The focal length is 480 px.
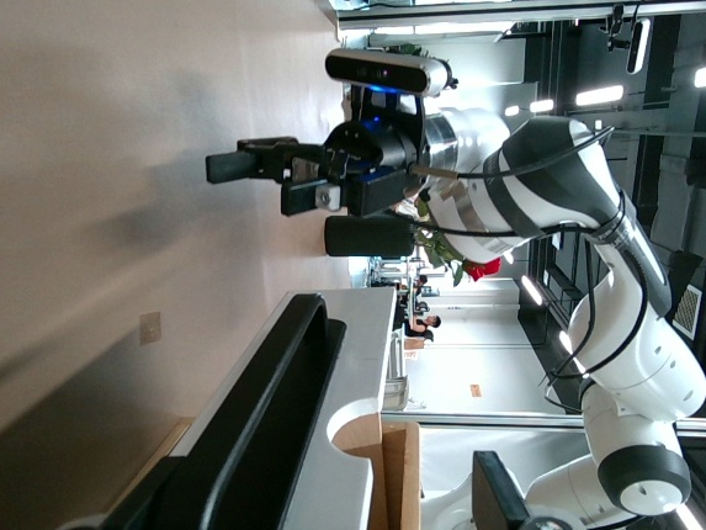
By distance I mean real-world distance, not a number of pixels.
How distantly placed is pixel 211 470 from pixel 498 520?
80 millimetres

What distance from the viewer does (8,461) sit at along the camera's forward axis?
0.245 m

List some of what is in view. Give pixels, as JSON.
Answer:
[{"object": "handle", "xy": [267, 412]}]

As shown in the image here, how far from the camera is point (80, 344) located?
29.9 cm

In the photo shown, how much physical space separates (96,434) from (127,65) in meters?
0.259

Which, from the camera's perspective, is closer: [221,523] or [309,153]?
[221,523]

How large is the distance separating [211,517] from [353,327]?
163 mm

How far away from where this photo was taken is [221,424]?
15.5cm

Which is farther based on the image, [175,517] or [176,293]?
[176,293]

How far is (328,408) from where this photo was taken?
207 millimetres

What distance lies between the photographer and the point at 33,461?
26.0 centimetres

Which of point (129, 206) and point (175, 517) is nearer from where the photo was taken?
point (175, 517)

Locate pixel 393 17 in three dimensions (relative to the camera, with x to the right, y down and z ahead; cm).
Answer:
(10.5, -63.5, 124.2)

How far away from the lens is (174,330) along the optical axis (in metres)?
0.414

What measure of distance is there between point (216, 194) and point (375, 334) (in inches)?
11.92

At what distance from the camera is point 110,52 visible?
334 millimetres

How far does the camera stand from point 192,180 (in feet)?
1.487

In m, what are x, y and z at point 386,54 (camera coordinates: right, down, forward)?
(0.028, -0.175, 0.402)
